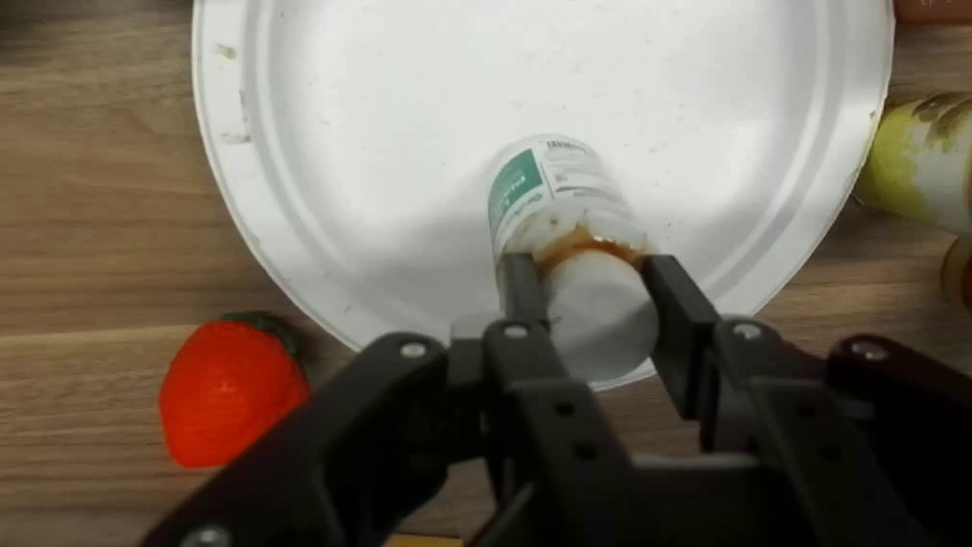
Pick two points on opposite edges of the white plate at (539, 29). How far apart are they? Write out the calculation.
Physical size: about 22.0 cm
Edges: (195, 102), (883, 102)
Size in the image = 883 - 195 = 688 px
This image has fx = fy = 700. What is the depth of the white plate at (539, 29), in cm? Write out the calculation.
Depth = focal length * physical size / size in the image = 700 * 22.0 / 688 = 22.4 cm
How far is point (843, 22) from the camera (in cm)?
22.8
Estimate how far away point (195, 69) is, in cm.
21.1
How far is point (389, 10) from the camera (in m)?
0.229
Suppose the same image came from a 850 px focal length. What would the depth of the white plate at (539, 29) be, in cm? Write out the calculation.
Depth = focal length * physical size / size in the image = 850 * 22.0 / 688 = 27.2 cm
